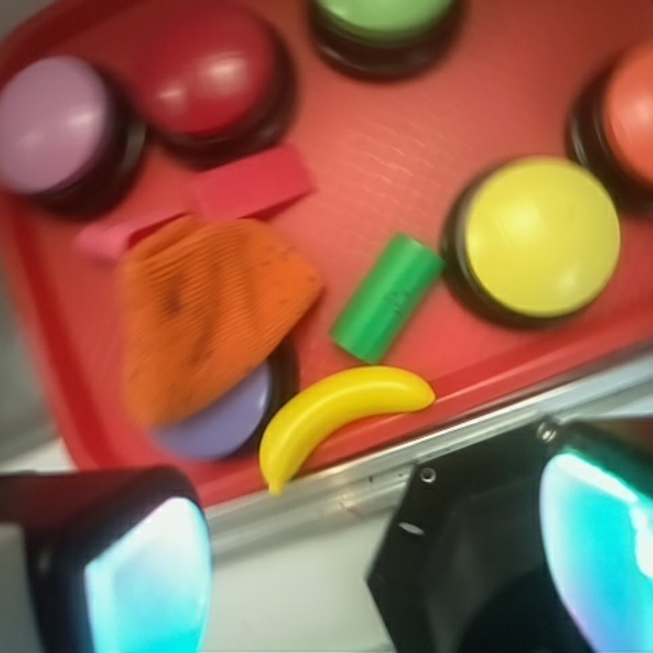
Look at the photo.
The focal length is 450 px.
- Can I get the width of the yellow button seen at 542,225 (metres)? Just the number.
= 0.070
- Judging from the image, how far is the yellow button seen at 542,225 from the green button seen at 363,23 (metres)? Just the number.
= 0.129
